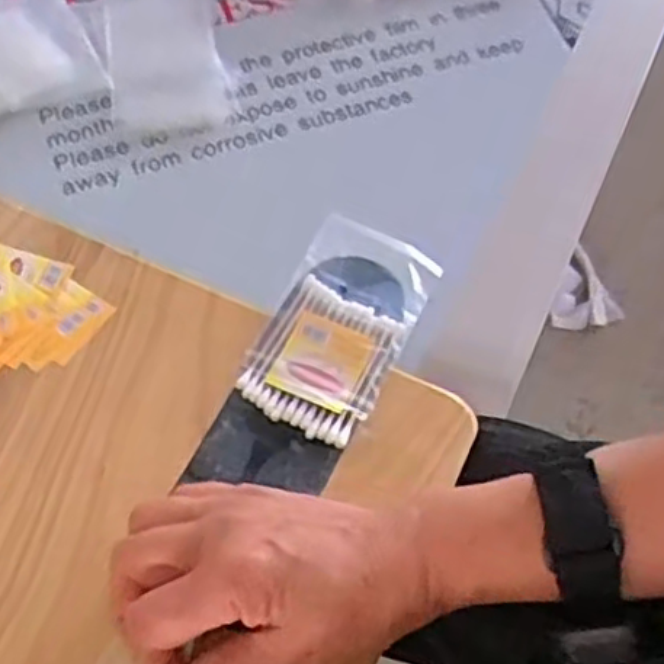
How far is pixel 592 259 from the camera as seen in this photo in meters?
1.101

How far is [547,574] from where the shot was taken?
0.329m

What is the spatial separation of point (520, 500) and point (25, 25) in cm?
45.3

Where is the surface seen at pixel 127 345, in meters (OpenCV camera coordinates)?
(-0.098, 0.007, 0.429)

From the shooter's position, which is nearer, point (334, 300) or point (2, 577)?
point (2, 577)

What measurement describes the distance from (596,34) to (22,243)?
420mm

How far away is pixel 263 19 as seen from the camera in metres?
0.617

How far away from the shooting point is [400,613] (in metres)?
0.336

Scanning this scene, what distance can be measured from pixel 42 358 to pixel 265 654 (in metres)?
0.185

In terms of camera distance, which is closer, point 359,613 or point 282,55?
point 359,613

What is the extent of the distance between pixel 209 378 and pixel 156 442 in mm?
41

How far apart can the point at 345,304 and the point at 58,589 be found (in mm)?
189

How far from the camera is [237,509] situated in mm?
351

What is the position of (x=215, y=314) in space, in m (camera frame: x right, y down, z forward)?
(-0.058, -0.007, 0.447)

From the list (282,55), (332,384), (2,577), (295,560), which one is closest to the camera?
(295,560)

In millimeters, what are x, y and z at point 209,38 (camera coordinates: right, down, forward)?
(-80, -188, 599)

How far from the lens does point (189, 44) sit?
1.952 ft

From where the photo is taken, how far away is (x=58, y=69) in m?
0.577

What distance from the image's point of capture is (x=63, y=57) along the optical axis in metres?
0.583

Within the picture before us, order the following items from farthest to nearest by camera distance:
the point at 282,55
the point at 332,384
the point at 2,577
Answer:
the point at 282,55, the point at 332,384, the point at 2,577

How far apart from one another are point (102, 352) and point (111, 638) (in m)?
0.135

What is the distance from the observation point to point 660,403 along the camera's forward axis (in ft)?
3.484
